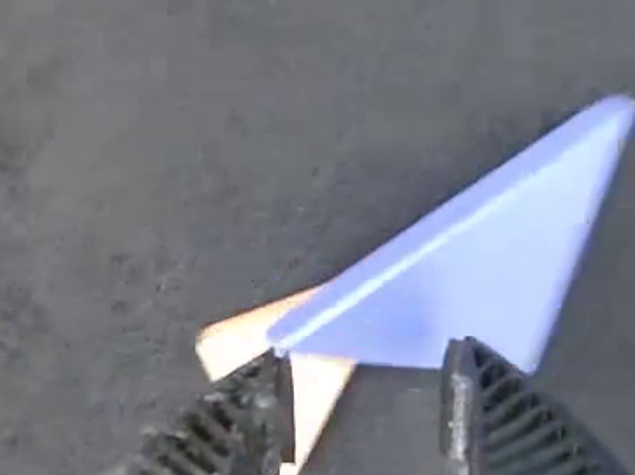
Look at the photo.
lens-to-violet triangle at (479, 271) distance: 13 cm
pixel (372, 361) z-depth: 14 cm
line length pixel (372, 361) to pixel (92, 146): 6 cm
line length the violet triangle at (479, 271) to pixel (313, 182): 3 cm
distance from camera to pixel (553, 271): 14 cm
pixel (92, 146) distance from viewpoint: 13 cm
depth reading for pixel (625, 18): 13 cm
